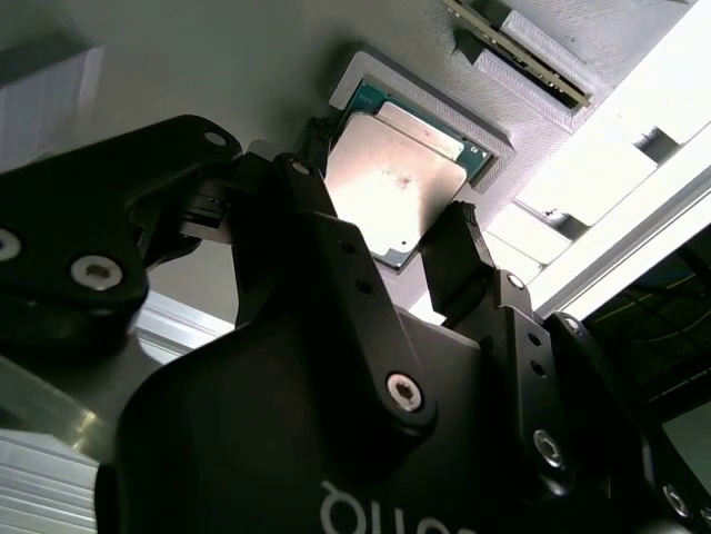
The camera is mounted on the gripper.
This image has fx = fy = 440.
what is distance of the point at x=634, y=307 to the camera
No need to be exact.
125 cm.
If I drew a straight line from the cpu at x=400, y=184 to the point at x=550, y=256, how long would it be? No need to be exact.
8 cm.
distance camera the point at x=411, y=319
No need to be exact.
9 cm.
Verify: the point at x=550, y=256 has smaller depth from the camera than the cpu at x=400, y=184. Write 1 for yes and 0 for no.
0
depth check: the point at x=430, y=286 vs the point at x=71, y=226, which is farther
The point at x=430, y=286.
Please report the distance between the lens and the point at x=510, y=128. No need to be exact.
14 cm.
